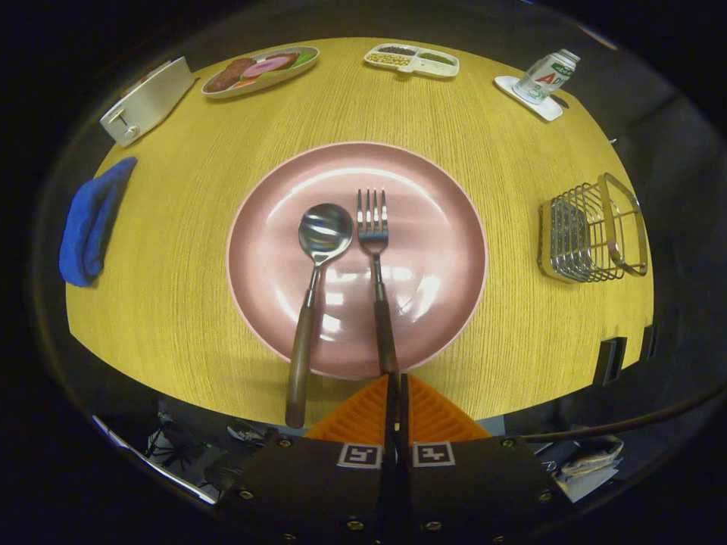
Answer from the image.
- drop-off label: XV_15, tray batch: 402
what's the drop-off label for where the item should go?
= the drop-off label is XV_15.
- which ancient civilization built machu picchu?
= the inca built machu picchu in the 15th century.
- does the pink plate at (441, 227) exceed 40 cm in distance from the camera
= no
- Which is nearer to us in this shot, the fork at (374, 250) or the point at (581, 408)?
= fork at (374, 250)
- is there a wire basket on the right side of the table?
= yes, there is
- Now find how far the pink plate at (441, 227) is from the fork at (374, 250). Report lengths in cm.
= 6.3
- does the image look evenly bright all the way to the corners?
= no, the corners fade to black around the wide, curved view.
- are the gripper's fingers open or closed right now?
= they look closed
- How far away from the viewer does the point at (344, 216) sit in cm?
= 19.4
